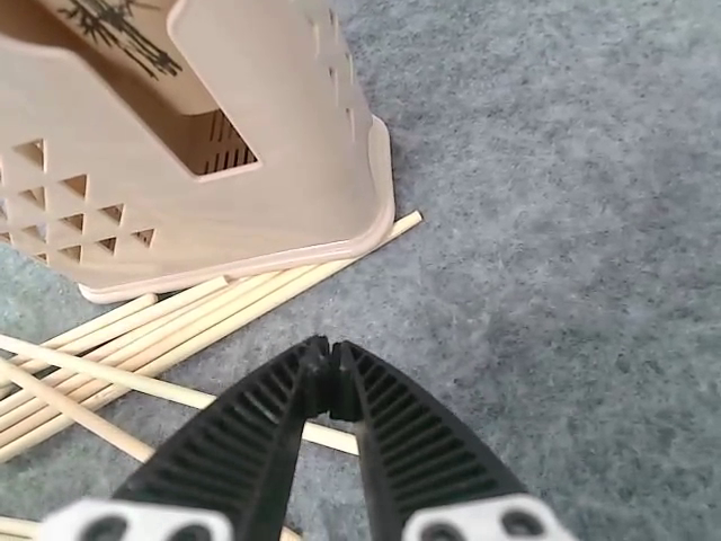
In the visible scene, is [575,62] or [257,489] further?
[575,62]

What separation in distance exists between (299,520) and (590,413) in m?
0.097

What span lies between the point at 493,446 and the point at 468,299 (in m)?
0.050

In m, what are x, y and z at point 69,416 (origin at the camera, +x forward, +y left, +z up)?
(0.200, 0.119, -0.057)

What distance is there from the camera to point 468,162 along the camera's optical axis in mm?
202

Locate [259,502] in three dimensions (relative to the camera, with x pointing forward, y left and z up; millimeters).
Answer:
(80, 17, -36)

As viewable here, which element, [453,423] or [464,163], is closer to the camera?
[453,423]

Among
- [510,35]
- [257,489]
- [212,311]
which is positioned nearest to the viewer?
[257,489]

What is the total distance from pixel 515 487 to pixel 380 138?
159 millimetres

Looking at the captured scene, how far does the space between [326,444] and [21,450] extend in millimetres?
127

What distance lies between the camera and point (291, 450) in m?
0.100

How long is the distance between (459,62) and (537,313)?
4.76 inches

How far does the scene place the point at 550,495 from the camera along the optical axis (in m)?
0.147

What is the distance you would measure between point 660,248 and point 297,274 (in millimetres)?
128

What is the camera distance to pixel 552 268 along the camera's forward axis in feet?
0.574

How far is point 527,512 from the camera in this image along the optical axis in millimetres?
73

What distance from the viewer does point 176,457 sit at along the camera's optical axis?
8.5cm

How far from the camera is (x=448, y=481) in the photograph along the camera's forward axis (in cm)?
8.3

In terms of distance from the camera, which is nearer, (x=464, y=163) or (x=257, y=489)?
(x=257, y=489)

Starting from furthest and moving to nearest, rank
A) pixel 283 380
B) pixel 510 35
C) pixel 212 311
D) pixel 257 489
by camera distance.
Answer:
pixel 510 35 > pixel 212 311 > pixel 283 380 > pixel 257 489

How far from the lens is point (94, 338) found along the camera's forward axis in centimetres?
21.1

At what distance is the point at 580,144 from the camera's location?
0.628 feet

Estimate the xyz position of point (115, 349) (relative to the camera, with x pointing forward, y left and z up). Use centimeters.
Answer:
(20.6, 10.4, -3.2)
